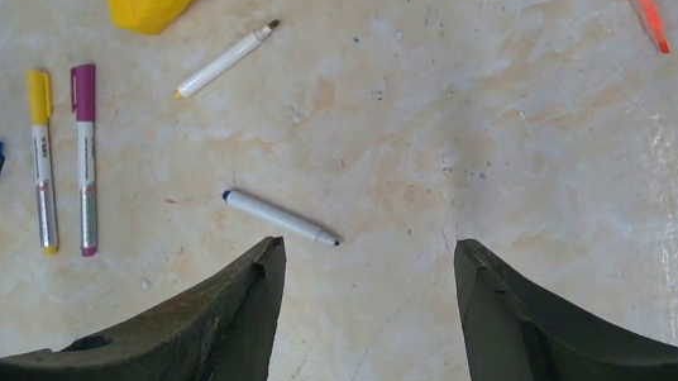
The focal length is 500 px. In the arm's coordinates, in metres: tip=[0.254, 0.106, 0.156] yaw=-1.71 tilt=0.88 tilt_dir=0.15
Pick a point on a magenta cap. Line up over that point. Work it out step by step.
Magenta cap: pixel (84, 75)
Where the gripper would land: (455, 200)
Error right in the image ≈ -0.263 m
Error up in the image ≈ 0.081 m
Image right, in the arm's axes = (cos(yaw), sin(yaw)) = (cos(-1.71), sin(-1.71)) = (-0.139, -0.990)
Image up, in the arm's axes = (-sin(yaw), cos(yaw)) = (0.990, -0.139)
Move = error right × image right + error up × image up = -0.263 × (-0.139, -0.990) + 0.081 × (0.990, -0.139) = (0.117, 0.249) m
New position = tip + move = (0.254, 0.106) + (0.117, 0.249) = (0.371, 0.355) m
Distance to move = √(0.117² + 0.249²) = 0.275 m
Lined up already (within 0.02 m)? 0.275 ≥ 0.02, so no
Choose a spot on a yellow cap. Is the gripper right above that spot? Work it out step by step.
Yellow cap: pixel (38, 79)
Where the gripper would land: (455, 200)
Error right in the image ≈ -0.308 m
Error up in the image ≈ 0.080 m
Image right, in the arm's axes = (cos(yaw), sin(yaw)) = (cos(-1.71), sin(-1.71)) = (-0.139, -0.990)
Image up, in the arm's axes = (-sin(yaw), cos(yaw)) = (0.990, -0.139)
Move = error right × image right + error up × image up = -0.308 × (-0.139, -0.990) + 0.080 × (0.990, -0.139) = (0.122, 0.294) m
New position = tip + move = (0.254, 0.106) + (0.122, 0.294) = (0.376, 0.400) m
Distance to move = √(0.122² + 0.294²) = 0.318 m
Lined up (within 0.02 m)? 0.318 ≥ 0.02, so no
